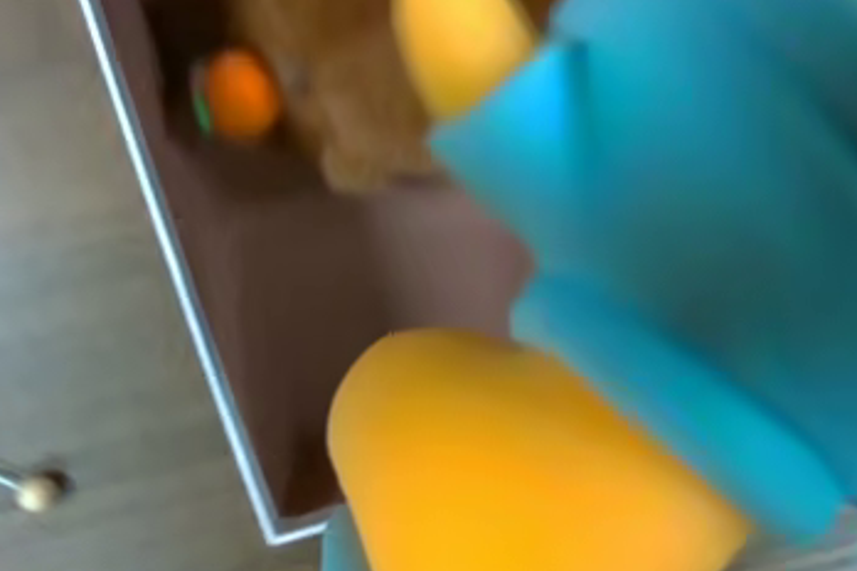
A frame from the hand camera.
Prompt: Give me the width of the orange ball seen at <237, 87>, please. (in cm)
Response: 1.9 centimeters

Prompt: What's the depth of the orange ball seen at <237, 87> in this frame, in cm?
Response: 20.8 centimeters

